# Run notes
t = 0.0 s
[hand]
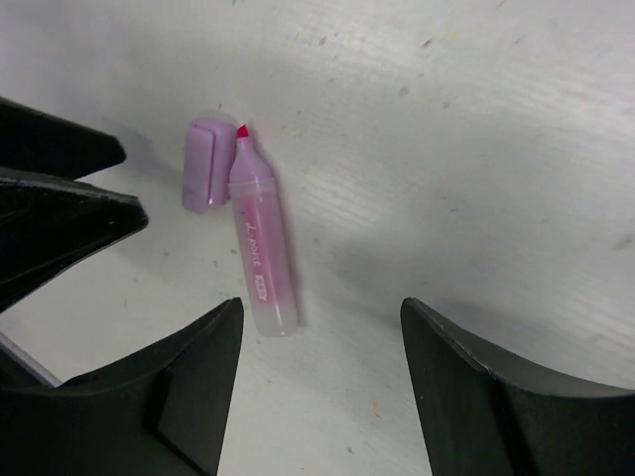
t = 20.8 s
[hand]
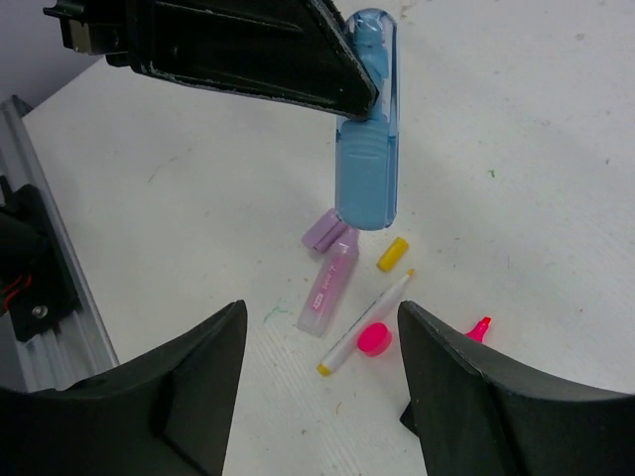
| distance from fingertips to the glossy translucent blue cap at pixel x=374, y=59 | 8 centimeters |
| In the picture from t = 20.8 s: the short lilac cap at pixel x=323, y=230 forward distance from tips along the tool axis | 15 centimeters |
